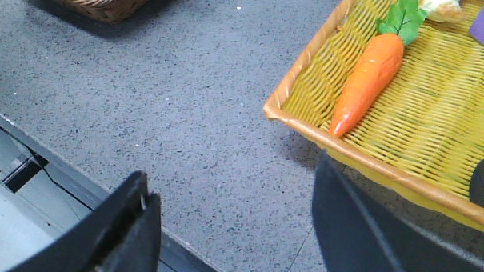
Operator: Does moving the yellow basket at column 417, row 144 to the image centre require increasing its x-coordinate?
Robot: No
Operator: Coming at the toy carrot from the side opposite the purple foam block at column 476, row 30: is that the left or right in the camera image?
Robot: Left
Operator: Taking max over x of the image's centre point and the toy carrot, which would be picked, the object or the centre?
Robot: The object
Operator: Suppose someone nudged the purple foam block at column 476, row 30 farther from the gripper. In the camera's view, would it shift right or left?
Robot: Right
